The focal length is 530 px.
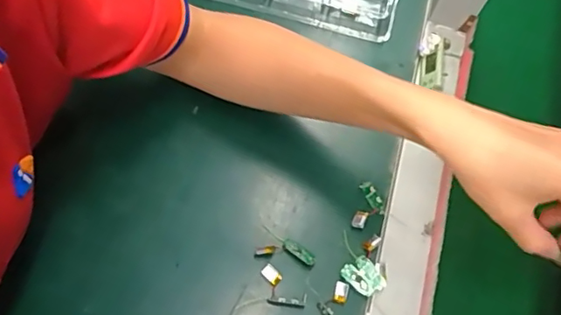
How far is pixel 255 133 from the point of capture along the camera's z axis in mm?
476

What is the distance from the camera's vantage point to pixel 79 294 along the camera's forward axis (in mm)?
395

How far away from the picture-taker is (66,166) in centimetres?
43.6

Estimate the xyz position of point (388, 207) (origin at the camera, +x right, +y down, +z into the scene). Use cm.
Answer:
(8.9, 4.2, 44.4)

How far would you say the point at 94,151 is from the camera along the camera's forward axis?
44.5cm

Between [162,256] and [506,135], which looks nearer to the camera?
[506,135]

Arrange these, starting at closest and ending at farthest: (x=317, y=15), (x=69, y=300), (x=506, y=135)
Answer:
1. (x=506, y=135)
2. (x=69, y=300)
3. (x=317, y=15)

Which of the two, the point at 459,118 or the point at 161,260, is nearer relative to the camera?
the point at 459,118

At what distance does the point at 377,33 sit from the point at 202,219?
244mm

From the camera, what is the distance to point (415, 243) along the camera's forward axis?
436 millimetres

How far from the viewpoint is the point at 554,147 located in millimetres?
322

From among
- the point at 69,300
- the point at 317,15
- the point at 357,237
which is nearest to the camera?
the point at 69,300

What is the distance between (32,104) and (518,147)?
0.31m

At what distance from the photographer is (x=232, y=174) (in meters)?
0.45

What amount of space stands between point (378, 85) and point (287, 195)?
135mm

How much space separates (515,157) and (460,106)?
4.7 cm

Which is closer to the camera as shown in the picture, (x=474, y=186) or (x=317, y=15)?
(x=474, y=186)

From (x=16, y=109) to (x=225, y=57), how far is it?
0.15 metres

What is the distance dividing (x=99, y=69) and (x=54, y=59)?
0.04m

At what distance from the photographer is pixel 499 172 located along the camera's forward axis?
0.33 metres

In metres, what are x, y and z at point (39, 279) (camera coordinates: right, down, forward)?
(-0.179, 0.091, 0.396)

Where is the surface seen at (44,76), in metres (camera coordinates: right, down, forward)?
(-0.151, -0.052, 0.339)

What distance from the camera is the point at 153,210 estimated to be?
1.425ft
